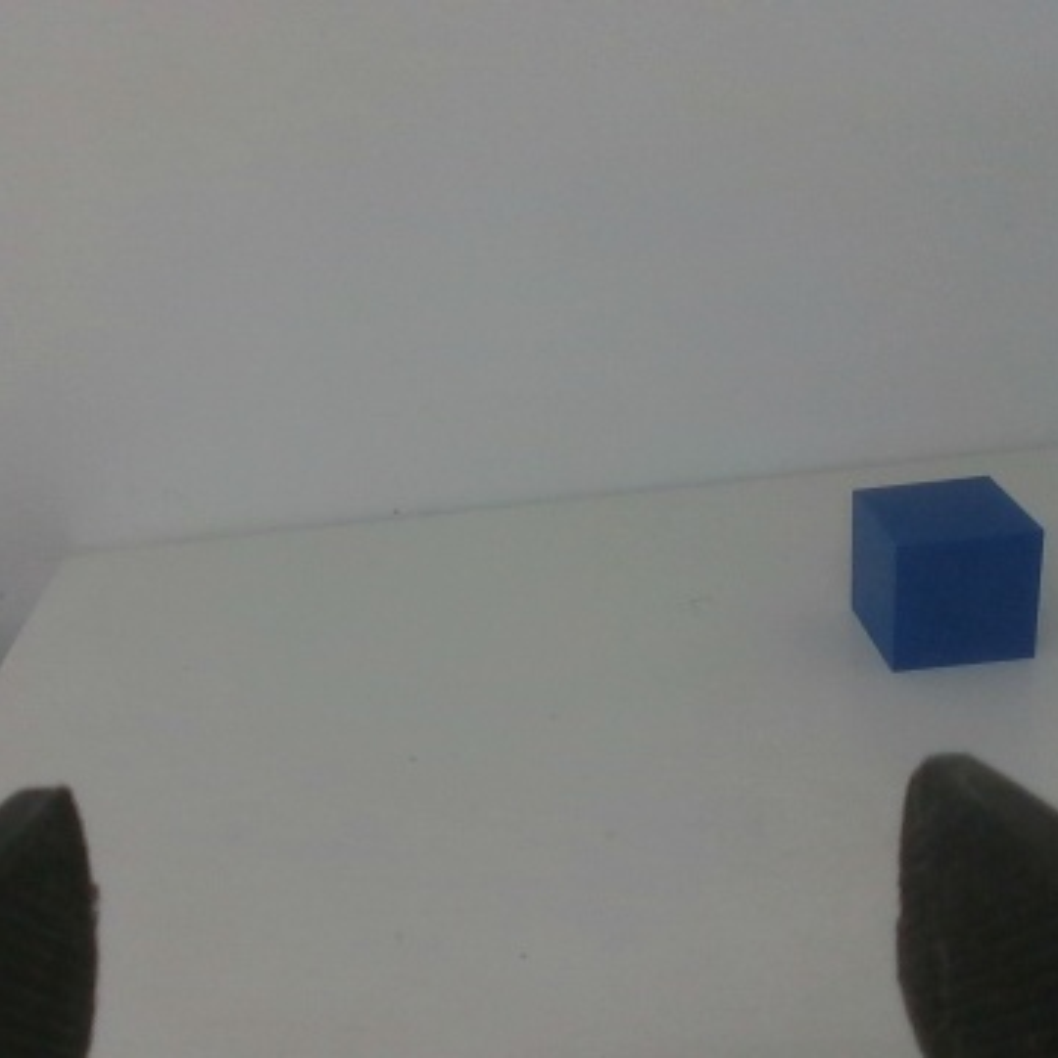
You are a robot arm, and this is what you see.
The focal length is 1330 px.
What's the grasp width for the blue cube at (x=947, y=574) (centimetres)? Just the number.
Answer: 6.7
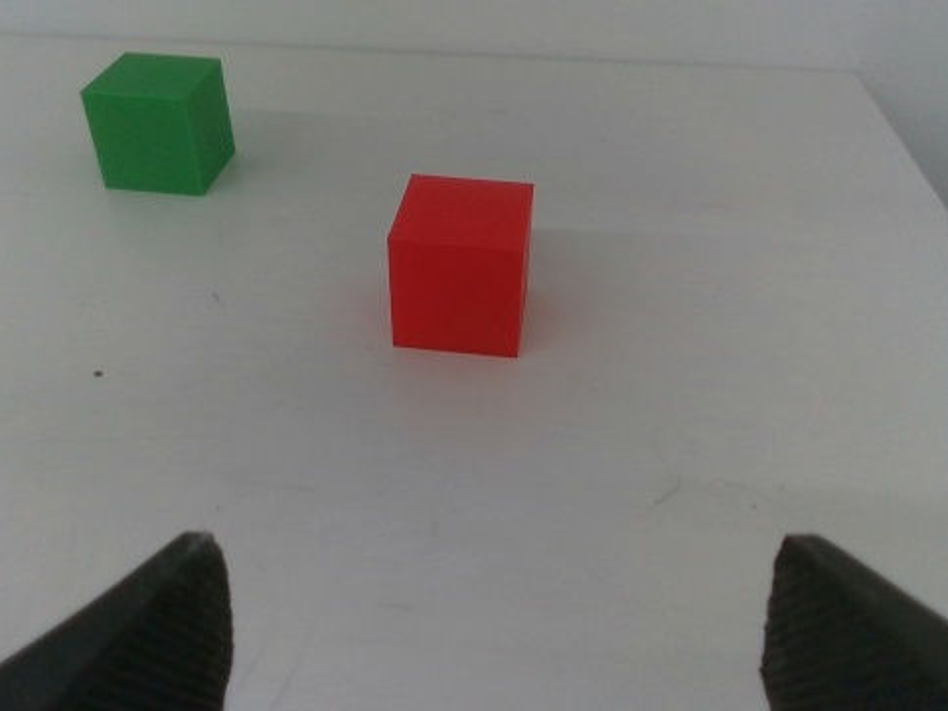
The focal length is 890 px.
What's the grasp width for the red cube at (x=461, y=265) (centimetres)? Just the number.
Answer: 5.1
